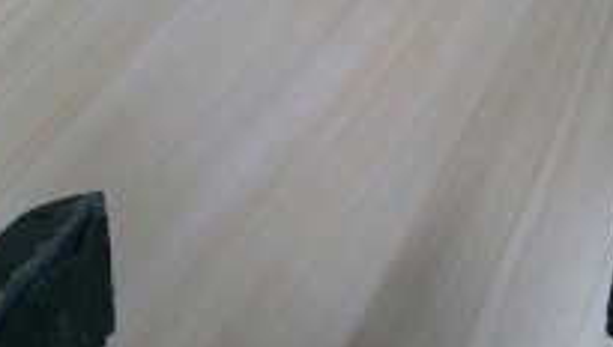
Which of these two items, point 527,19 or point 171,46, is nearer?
point 171,46

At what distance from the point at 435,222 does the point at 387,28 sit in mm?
59

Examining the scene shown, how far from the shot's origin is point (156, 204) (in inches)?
5.88

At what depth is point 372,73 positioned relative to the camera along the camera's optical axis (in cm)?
17.4

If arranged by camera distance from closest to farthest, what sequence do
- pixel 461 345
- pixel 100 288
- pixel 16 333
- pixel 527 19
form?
pixel 16 333, pixel 100 288, pixel 461 345, pixel 527 19

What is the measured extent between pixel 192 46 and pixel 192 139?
0.028m

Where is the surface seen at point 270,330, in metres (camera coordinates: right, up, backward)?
(-0.008, -0.034, -0.139)

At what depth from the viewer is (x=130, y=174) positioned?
15.2 centimetres

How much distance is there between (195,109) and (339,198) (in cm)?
4.2

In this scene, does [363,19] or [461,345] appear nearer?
[461,345]

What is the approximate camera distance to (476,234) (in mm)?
156

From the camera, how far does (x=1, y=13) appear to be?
16.9 centimetres

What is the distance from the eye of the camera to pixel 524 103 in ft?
0.578

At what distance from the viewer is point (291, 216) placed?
15.2 centimetres

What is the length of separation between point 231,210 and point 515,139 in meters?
0.077

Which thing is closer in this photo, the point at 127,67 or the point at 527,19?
the point at 127,67

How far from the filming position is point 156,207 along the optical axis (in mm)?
149

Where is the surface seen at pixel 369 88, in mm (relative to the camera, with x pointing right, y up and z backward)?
(17, 22, -172)

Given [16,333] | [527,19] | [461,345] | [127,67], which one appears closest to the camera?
[16,333]

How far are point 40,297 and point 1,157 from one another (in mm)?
88

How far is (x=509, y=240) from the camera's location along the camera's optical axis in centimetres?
15.6

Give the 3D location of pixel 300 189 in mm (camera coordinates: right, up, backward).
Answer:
(-1, -4, -156)

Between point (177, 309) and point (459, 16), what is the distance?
0.374ft
